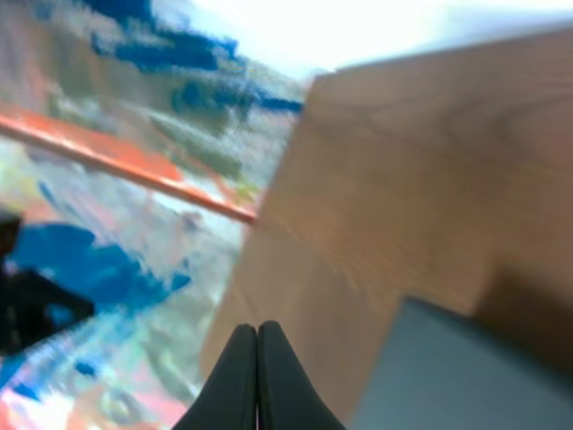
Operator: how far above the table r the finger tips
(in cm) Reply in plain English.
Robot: I'd estimate 29.7 cm.
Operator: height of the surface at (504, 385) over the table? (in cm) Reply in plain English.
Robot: Its height is 8.0 cm.
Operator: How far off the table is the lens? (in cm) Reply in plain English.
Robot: The camera is at 33.7 cm.
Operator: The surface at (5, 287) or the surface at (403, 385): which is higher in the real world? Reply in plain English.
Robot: It's the surface at (5, 287).
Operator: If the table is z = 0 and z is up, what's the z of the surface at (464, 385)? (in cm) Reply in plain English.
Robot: Its height is 8.1 cm.
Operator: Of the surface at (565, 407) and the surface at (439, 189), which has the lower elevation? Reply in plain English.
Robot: It's the surface at (439, 189).
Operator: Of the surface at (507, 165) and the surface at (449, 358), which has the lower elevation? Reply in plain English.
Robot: The surface at (507, 165) is lower.
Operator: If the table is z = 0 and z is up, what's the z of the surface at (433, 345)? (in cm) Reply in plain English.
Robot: It's 8.1 cm up.
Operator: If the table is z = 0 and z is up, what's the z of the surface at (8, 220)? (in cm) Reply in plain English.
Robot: It's 41.8 cm up.
